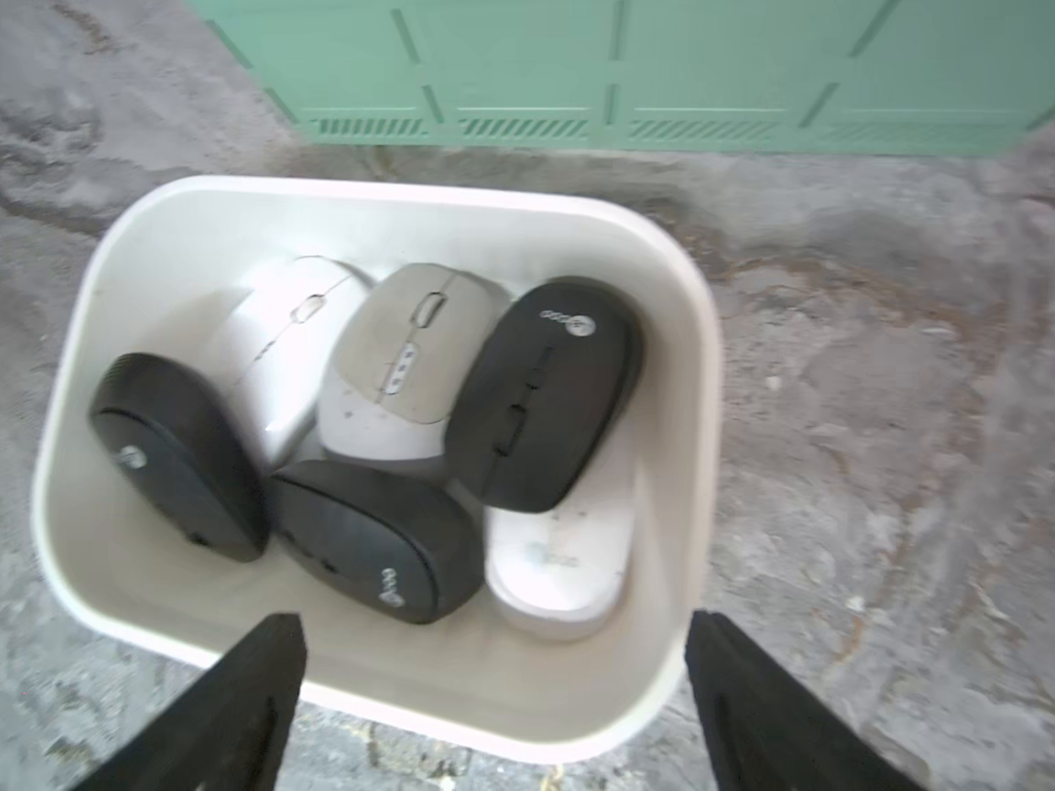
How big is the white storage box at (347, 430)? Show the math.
Real size: about 25.1 cm
Opposite edges: (60, 364), (712, 516)
Apparent size = sqrt((712 - 60)^2 + (516 - 364)^2) = 669 px
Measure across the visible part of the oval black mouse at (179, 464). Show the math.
Real size: about 4.7 cm
Opposite edges: (145, 497), (229, 418)
Apparent size = sqrt((229 - 145)^2 + (497 - 418)^2) = 115 px
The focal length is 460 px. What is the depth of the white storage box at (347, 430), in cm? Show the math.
Depth = focal length * real size / apparent size = 460 * 25.1 / 669 = 17.3 cm
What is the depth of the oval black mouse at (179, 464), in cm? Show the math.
Depth = focal length * real size / apparent size = 460 * 4.7 / 115 = 18.8 cm
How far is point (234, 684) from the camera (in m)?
0.072
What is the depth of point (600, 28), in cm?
16.4
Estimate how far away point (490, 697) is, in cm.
15.3
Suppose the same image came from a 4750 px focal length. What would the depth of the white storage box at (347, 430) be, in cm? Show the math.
Depth = focal length * real size / apparent size = 4750 * 25.1 / 669 = 178.2 cm
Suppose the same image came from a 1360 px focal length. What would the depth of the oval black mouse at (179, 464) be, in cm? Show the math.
Depth = focal length * real size / apparent size = 1360 * 4.7 / 115 = 55.6 cm
